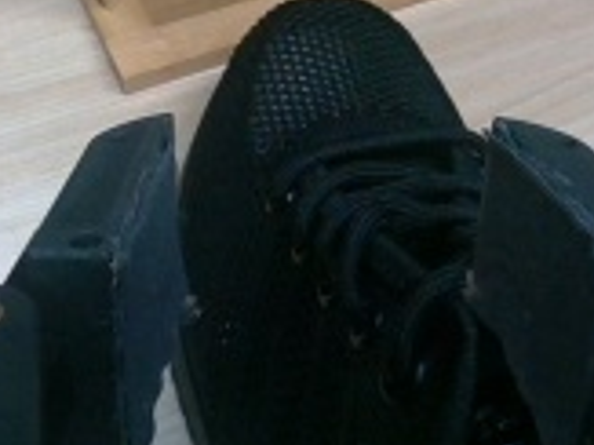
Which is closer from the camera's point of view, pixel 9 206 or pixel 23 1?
pixel 9 206

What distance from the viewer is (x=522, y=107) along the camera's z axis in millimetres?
311

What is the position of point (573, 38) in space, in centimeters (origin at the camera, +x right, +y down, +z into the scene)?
(11.7, -7.8, 33.4)

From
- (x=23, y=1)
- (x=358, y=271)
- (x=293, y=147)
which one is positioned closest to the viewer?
(x=358, y=271)

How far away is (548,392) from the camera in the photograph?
88 millimetres

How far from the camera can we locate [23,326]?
0.07 m

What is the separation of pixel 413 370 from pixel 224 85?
136 millimetres

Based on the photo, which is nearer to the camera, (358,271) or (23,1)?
(358,271)

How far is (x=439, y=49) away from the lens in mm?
324

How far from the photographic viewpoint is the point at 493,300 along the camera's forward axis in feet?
0.33

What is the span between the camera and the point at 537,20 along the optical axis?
1.108 ft

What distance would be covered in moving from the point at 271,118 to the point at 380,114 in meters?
0.03

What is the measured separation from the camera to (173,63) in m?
0.30

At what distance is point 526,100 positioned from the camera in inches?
12.33

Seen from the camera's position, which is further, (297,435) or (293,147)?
(293,147)

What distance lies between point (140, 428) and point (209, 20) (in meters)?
0.25

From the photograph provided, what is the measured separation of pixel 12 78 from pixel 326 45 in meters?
0.13

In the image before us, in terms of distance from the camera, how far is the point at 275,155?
0.21 m

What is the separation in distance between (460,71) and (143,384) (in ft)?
0.84

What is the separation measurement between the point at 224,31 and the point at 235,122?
94 millimetres

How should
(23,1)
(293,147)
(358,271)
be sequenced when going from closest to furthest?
1. (358,271)
2. (293,147)
3. (23,1)

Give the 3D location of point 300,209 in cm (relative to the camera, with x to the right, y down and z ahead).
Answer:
(0.1, -0.3, 18.5)

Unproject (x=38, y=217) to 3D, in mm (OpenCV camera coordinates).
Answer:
(-88, -2, 265)
